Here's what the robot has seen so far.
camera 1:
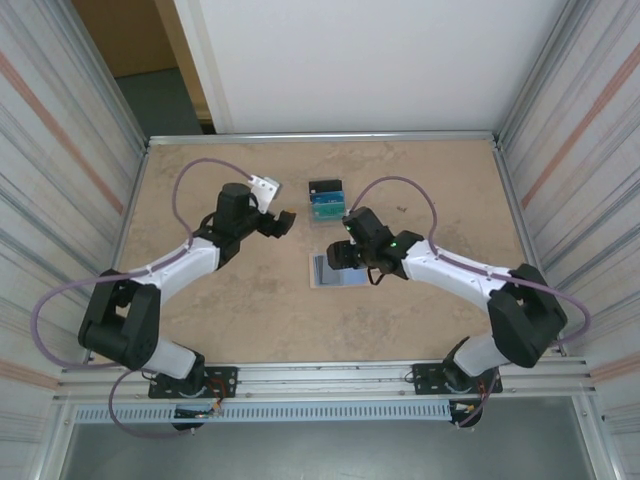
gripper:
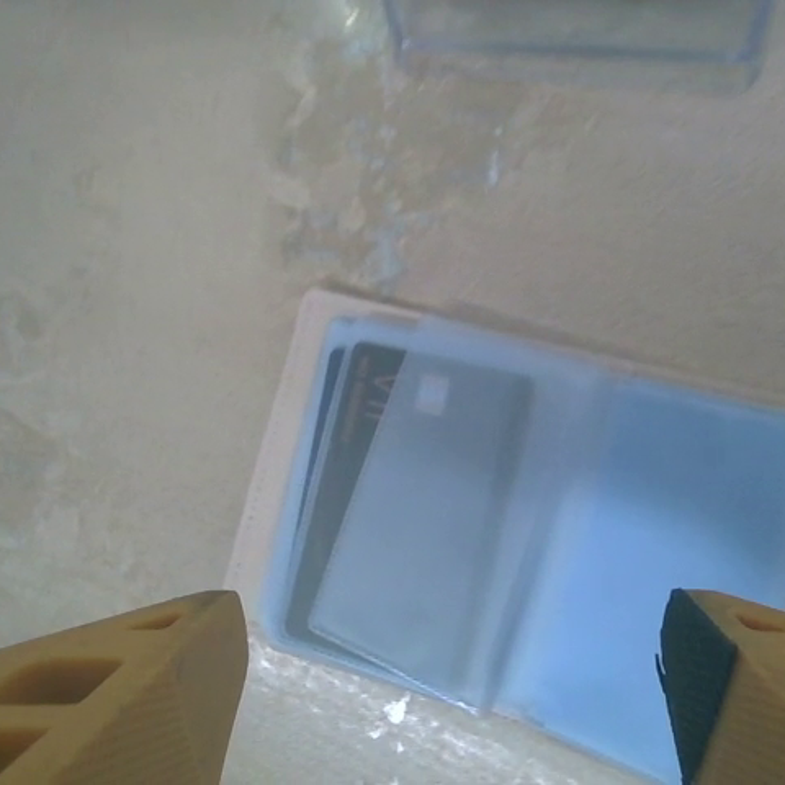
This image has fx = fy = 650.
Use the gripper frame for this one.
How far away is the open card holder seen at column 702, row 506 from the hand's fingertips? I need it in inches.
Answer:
around 3.8 inches
